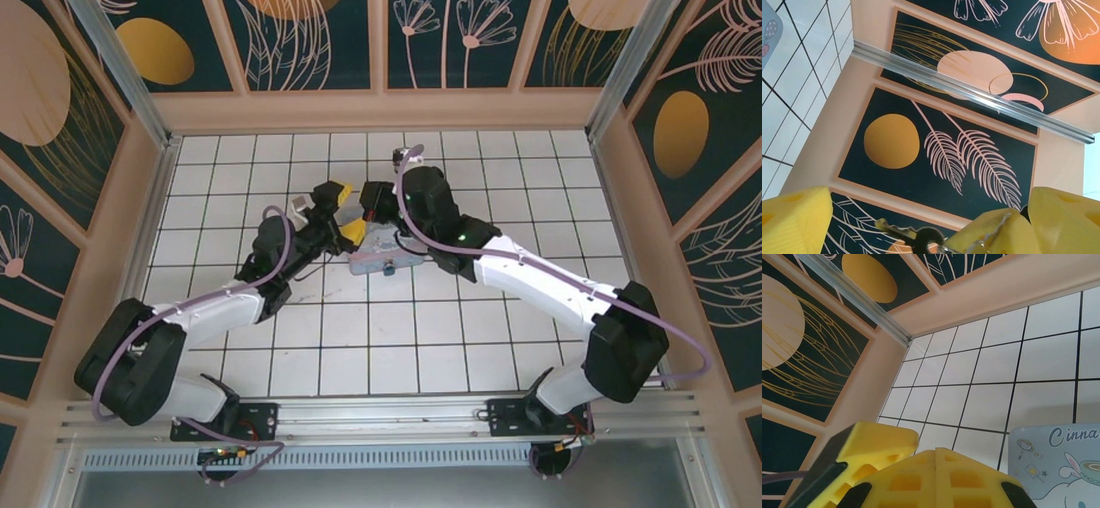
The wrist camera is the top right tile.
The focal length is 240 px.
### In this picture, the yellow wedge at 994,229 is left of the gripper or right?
right

